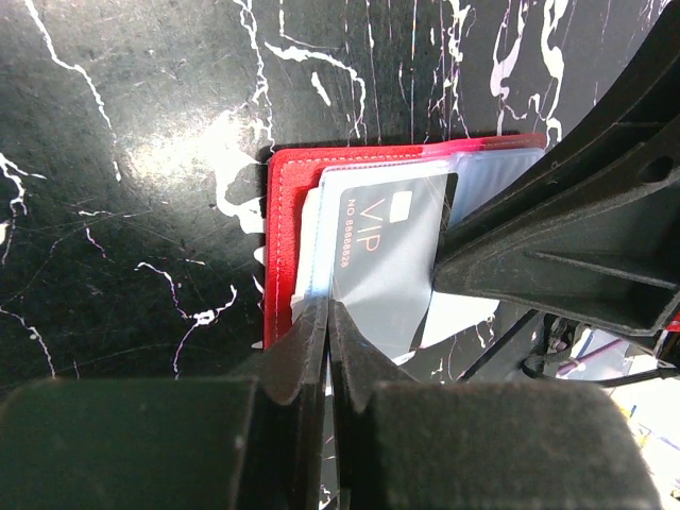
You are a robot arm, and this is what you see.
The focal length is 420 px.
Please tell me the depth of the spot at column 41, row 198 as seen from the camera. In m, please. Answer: 0.090 metres
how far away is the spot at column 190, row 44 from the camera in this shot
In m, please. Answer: 0.098 metres
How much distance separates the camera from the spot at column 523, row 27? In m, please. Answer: 0.177 metres
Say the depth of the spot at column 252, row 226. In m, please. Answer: 0.127 metres
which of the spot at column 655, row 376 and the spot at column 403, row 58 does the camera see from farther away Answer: the spot at column 655, row 376
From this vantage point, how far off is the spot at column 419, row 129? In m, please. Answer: 0.159 metres
